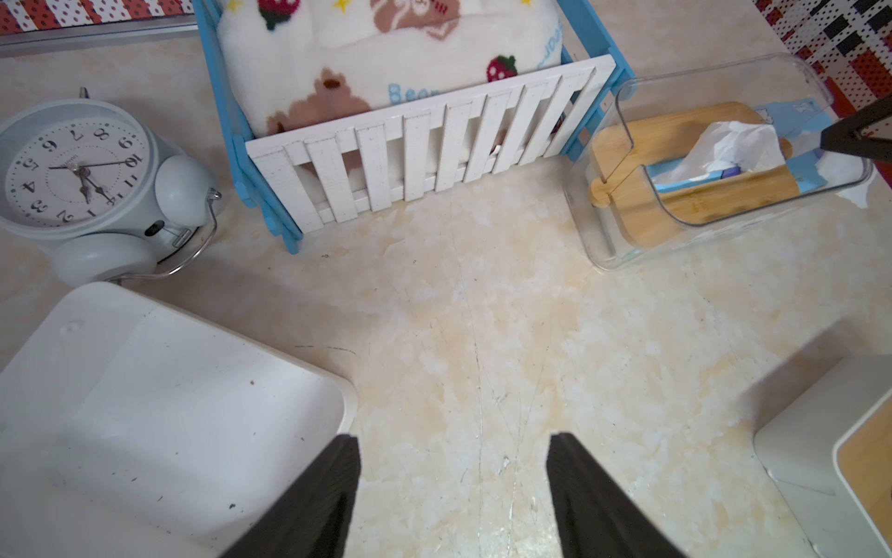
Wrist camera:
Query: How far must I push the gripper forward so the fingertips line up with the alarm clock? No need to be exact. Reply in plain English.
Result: 16cm forward.
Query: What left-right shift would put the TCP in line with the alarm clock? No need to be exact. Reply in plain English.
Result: Probably 24cm to the left.
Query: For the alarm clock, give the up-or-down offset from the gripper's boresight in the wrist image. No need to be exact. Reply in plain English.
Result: I'd say 4cm up.
